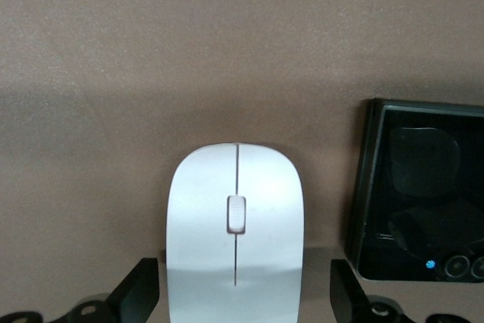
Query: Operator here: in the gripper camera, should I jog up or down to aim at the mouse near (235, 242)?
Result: Up, in its own frame.
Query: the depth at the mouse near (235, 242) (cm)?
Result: Maybe 12.8 cm.
